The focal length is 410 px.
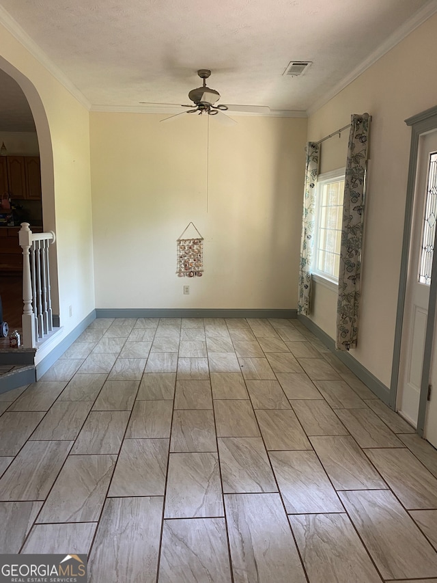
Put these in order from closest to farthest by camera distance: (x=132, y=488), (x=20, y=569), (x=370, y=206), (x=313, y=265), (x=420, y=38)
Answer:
(x=20, y=569) < (x=132, y=488) < (x=420, y=38) < (x=370, y=206) < (x=313, y=265)

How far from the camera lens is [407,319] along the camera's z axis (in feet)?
9.91

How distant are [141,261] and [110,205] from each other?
2.85 feet

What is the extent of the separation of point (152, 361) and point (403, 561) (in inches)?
113

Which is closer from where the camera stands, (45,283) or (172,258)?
(45,283)

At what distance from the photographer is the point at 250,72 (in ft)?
13.4

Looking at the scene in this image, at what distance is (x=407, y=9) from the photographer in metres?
2.76

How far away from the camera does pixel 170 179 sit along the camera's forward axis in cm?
567

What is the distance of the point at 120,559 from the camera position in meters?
1.76

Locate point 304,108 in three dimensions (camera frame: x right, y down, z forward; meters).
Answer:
(1.13, -2.40, 5.42)

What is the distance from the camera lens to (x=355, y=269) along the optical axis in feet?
12.2

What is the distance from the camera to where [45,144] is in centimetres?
395

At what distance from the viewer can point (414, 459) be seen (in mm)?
2533

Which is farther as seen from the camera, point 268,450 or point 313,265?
point 313,265

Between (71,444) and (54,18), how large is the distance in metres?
2.99

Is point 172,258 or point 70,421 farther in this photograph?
point 172,258

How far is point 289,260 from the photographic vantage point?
594 centimetres

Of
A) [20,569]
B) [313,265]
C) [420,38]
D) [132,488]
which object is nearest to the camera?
[20,569]

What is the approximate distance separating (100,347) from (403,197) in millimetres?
3378

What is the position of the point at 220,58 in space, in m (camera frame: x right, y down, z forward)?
(0.02, -2.09, 3.71)

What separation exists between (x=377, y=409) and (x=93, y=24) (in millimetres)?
3633

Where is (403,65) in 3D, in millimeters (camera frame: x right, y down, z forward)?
(1369, -1676, 3062)

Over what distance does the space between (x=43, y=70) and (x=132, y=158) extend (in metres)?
1.89
